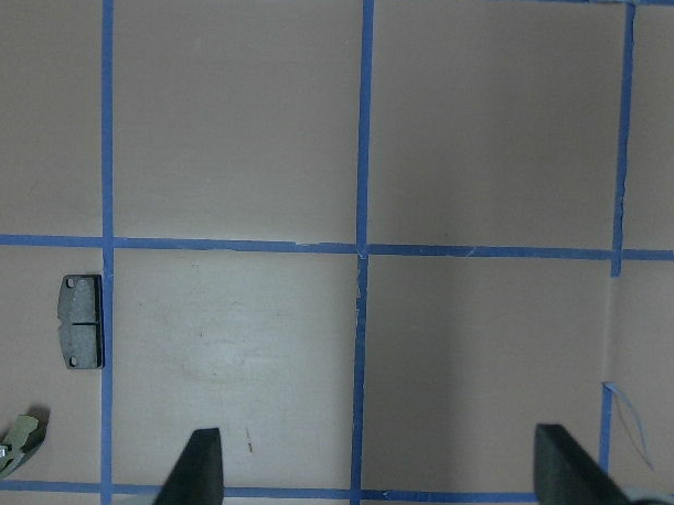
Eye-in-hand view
Pixel (328, 411) lies at roughly 0.493 meters from the camera.
Looking through the camera, pixel (468, 278) is about 0.488 meters away.
Along the camera's viewing axis, pixel (164, 173) is 0.478 meters out.
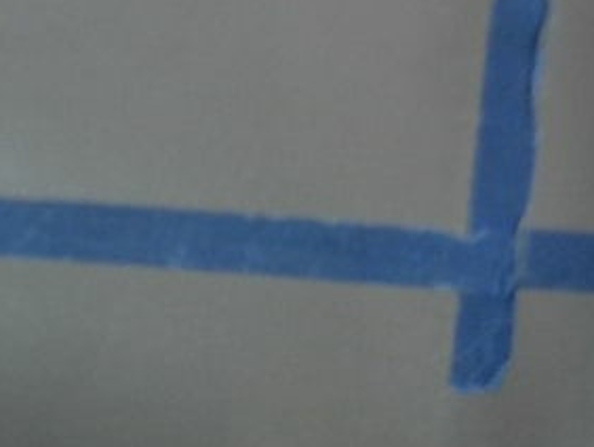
Pixel (62, 104) lies at roughly 0.162 meters from the camera.
Looking through the camera, pixel (468, 332) is about 0.169 meters away.
Along the camera's viewing axis, pixel (112, 100) is 0.163 meters out.
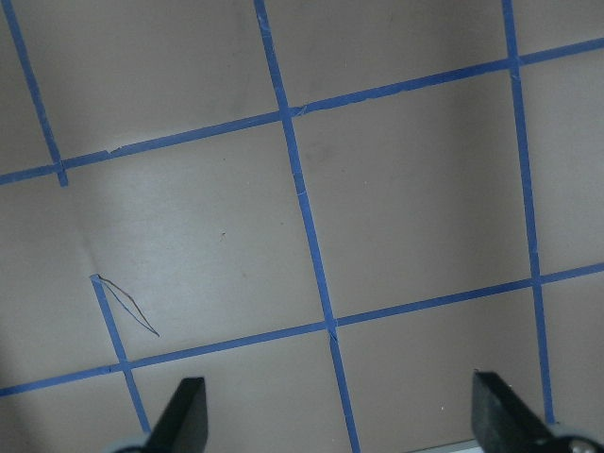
Pixel (106, 360) lies at roughly 0.515 meters from the camera.
Looking through the camera, pixel (317, 193) is about 0.474 meters away.
Along the camera's viewing axis, pixel (576, 218) is 0.481 meters out.
